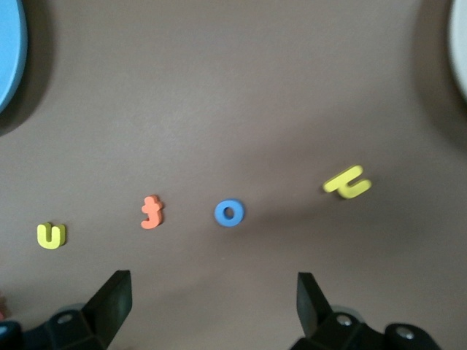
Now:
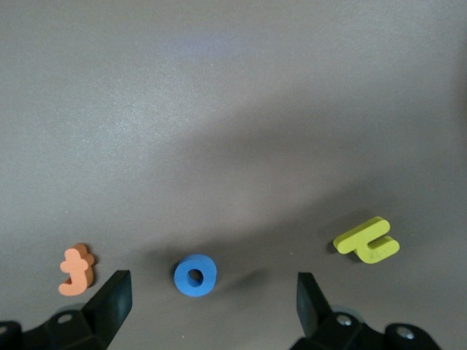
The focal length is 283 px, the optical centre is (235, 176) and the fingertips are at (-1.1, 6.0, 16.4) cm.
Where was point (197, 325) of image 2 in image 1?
[231, 248]
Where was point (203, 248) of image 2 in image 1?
[233, 194]
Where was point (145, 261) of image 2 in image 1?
[195, 204]
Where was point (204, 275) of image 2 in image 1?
[235, 211]
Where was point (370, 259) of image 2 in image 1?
[349, 194]
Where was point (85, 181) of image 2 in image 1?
[155, 153]
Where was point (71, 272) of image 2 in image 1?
[149, 212]
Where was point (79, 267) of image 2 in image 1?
[154, 209]
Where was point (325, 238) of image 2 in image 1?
[317, 182]
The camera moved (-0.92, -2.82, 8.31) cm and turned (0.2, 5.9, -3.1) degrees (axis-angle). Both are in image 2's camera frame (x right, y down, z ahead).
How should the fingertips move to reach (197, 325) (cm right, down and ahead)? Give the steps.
Same point in image 1: (231, 248)
Lens distortion: small
With the camera's turn undone = (231, 248) rotated by (-0.2, -5.9, 3.1) degrees = (198, 248)
Parallax in y = 248 - 325 = -77 px
Pixels from centre = 248 - 176 = 72 px
Depth = (focal length * move down - pixels from centre * move ahead) / parallax = (283 * (-2.82) - 72 * 8.31) / (-77) = (-798.06 - 598.32) / (-77) = -1396.38 / (-77) = 18.1 cm
Right of the camera = (x - centre x) * depth / focal length = (197 - 235) * 18.1 / 283 = -2.4 cm
Down from the camera = (y - centre y) * depth / focal length = (325 - 176) * 18.1 / 283 = 9.5 cm
Offset = (right, down, depth) - fingertips = (-2.4, 9.5, 18.1) - (-1.1, 6.0, 16.4) = (-1.3, 3.5, 1.7) cm
If I closed now, would that point be between the fingertips? no
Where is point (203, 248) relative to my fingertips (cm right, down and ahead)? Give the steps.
Same point in image 1: (233, 194)
Lens distortion: small
With the camera's turn undone = (233, 194) rotated by (-0.2, -5.9, 3.1) degrees = (203, 194)
Parallax in y = 194 - 248 = -54 px
Pixels from centre = 194 - 176 = 18 px
Depth = (focal length * move down - pixels from centre * move ahead) / parallax = (283 * (-2.82) - 18 * 8.31) / (-54) = (-798.06 - 149.58) / (-54) = -947.64 / (-54) = 17.5 cm
Right of the camera = (x - centre x) * depth / focal length = (203 - 235) * 17.5 / 283 = -2.0 cm
Down from the camera = (y - centre y) * depth / focal length = (248 - 176) * 17.5 / 283 = 4.5 cm
Offset = (right, down, depth) - fingertips = (-2.0, 4.5, 17.5) - (-1.1, 6.0, 16.4) = (-0.9, -1.5, 1.1) cm
If I closed now, would that point be between the fingertips? maybe
